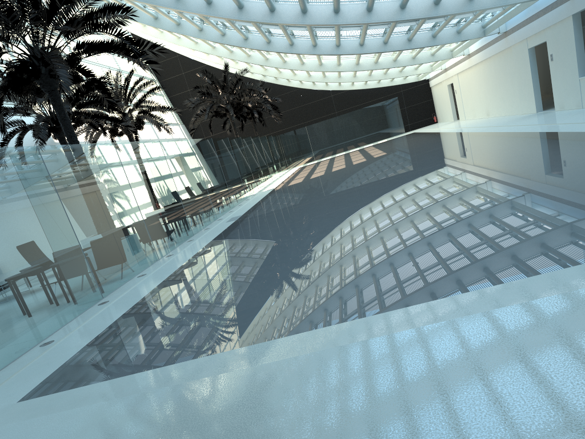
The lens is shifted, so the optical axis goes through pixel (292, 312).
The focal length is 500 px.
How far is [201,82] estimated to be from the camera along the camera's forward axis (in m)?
38.8

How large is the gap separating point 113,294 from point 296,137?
3242cm

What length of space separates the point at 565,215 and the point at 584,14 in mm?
14706

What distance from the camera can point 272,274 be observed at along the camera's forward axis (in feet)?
22.3

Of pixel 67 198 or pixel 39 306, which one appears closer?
pixel 39 306

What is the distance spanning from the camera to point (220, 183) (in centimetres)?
1824

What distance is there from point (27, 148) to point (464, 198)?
22.3 feet

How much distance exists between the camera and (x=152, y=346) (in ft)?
17.4

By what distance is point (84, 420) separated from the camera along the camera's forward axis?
3.84 m

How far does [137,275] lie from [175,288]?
102 inches

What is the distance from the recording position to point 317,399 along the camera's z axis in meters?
3.05

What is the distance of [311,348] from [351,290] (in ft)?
4.47

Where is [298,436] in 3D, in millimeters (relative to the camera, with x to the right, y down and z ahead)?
(33, 680, 2728)

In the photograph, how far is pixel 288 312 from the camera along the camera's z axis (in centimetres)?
501

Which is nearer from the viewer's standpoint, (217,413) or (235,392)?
(217,413)

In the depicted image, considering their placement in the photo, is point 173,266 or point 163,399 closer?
point 163,399

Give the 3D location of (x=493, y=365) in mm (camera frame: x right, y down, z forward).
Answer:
(1136, 301, 2818)

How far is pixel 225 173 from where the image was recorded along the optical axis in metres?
19.3

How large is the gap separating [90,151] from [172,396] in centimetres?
747

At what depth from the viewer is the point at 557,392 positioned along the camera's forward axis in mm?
2409

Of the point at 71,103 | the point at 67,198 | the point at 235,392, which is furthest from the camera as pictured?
the point at 71,103

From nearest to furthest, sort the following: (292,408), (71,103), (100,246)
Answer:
(292,408) < (100,246) < (71,103)

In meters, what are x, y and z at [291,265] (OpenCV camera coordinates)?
(-0.01, -0.65, 6.97)
